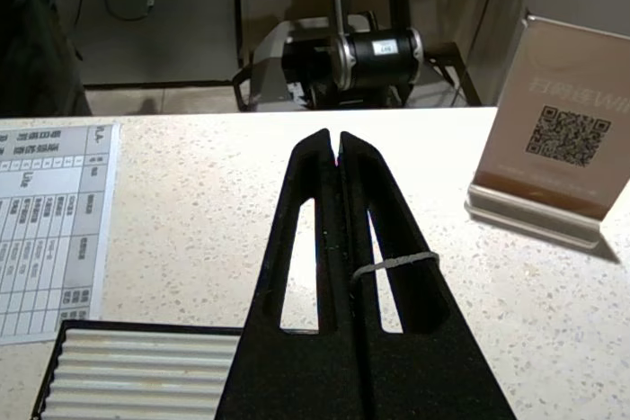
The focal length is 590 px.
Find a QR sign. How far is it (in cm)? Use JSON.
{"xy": [569, 133], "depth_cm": 40.1}
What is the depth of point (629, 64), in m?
0.354
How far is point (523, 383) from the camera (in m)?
0.367
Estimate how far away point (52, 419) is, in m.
0.195
